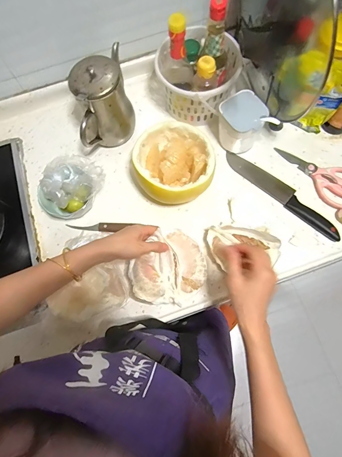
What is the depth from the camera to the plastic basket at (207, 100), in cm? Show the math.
Opposite edges: (198, 25), (198, 125)
True size across the view ~ 21.6 cm
Apparent size = 125 - 25 = 100 px
Focal length ~ 290 px
Distance from the camera = focal length * true size / apparent size = 290 * 21.6 / 100 = 62.6 cm
